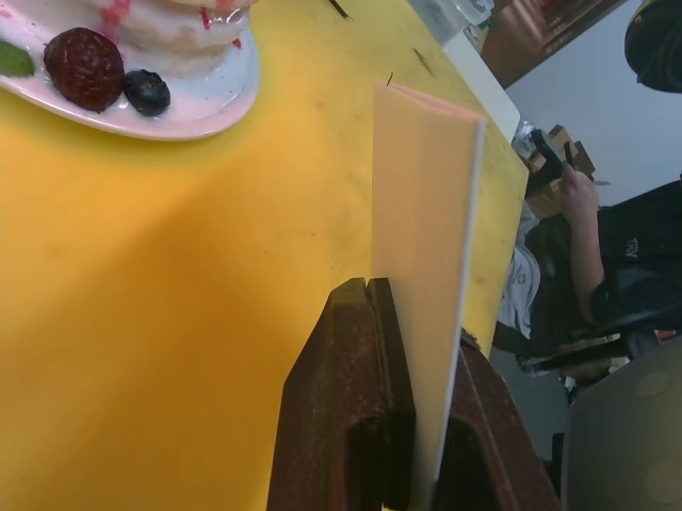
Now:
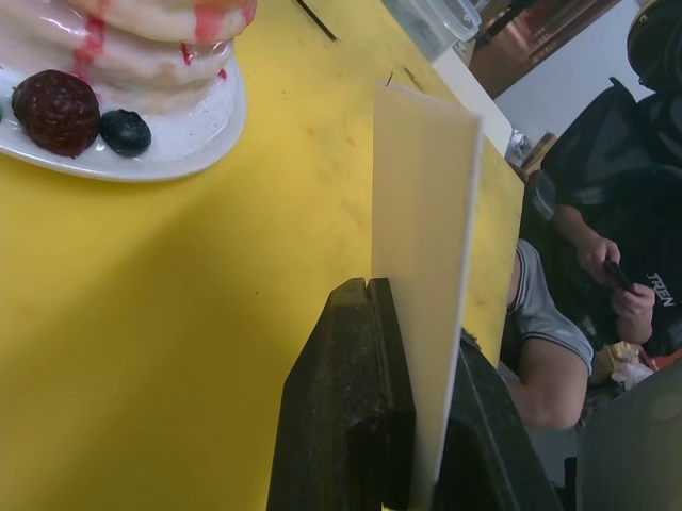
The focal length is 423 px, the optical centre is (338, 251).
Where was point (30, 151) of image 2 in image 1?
[59, 104]
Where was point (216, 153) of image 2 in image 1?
[230, 118]
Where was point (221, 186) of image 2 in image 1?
[233, 151]
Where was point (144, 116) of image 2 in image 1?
[164, 78]
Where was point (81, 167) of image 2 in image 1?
[106, 122]
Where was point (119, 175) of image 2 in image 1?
[140, 131]
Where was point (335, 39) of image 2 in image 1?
[346, 17]
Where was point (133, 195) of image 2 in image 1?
[152, 153]
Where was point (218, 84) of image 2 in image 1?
[234, 53]
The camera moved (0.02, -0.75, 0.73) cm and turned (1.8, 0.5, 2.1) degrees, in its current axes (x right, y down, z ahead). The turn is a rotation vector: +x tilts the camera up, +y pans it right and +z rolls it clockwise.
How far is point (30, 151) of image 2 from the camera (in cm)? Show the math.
In image 1: (59, 104)
Lens distortion: small
With the camera's turn undone = (59, 104) rotated by (-1.8, -0.5, -2.1) degrees = (52, 128)
Shift in y = 128 - 151 = -23 px
Pixels from centre = 128 - 251 = -123 px
Depth = (focal length * move down - pixels from centre * move ahead) / shift = (423 * (-0.75) - (-123) * 0.73) / (-23) = (-317.25 - (-89.79)) / (-23) = -227.46 / (-23) = 9.9 cm
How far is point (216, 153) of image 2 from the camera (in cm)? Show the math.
In image 1: (230, 118)
Lens distortion: small
With the camera's turn undone = (230, 118) rotated by (-1.8, -0.5, -2.1) degrees = (223, 136)
Shift in y = 136 - 153 = -17 px
Pixels from centre = 136 - 251 = -115 px
Depth = (focal length * move down - pixels from centre * move ahead) / shift = (423 * (-0.75) - (-115) * 0.73) / (-17) = (-317.25 - (-83.95)) / (-17) = -233.3 / (-17) = 13.7 cm
